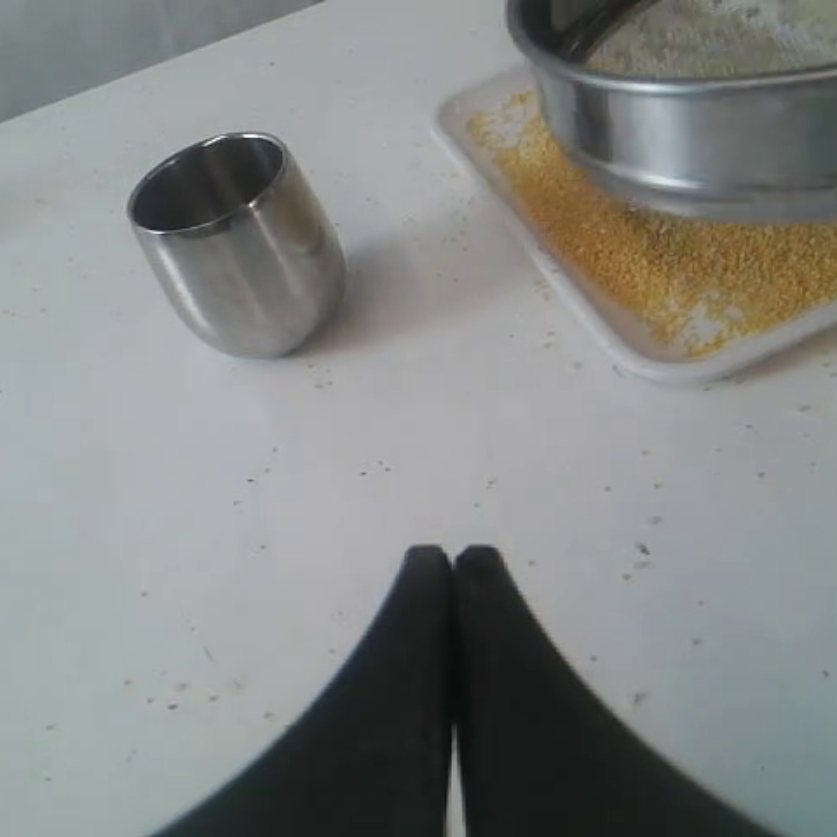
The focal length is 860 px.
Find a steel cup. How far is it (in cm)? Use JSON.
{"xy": [238, 241], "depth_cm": 32.0}
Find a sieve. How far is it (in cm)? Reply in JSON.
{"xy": [766, 122], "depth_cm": 23.9}
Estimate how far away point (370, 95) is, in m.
0.520
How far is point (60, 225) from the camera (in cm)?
51.2
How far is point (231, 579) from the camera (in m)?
0.295
